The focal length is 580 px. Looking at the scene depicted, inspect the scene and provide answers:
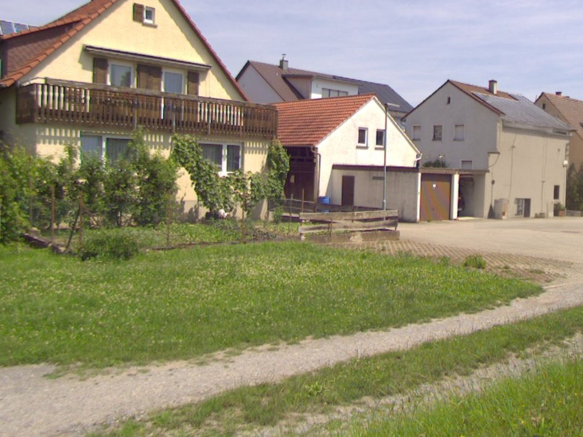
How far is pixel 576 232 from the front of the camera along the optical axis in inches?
920

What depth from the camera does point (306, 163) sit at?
31.0 metres

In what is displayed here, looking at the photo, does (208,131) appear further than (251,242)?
Yes

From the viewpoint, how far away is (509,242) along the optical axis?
17.9 meters

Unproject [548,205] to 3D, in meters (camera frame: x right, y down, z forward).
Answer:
(17.07, -0.79, 36.92)

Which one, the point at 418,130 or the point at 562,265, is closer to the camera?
the point at 562,265

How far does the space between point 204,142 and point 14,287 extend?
1409 cm

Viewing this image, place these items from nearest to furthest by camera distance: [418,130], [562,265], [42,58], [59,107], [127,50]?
[562,265] → [59,107] → [42,58] → [127,50] → [418,130]

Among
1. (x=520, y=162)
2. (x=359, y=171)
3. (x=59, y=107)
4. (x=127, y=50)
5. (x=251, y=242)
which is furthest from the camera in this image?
(x=520, y=162)

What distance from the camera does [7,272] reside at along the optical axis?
415 inches

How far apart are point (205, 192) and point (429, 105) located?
95.2 ft

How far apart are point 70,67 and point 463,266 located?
15.7m

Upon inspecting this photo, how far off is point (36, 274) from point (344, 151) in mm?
23127

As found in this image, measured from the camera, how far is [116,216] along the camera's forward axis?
20148 mm

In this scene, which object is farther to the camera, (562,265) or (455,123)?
(455,123)

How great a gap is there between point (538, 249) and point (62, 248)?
12266 mm

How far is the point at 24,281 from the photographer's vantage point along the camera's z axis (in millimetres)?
9437

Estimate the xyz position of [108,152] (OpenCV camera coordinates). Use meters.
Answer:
(-6.20, -2.18, 20.29)

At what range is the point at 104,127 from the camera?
64.7ft

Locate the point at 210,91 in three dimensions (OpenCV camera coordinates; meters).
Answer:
(-3.33, -5.09, 24.20)

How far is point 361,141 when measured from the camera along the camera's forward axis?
33007 millimetres

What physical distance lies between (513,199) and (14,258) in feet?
113

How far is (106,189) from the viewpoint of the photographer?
18.0 metres
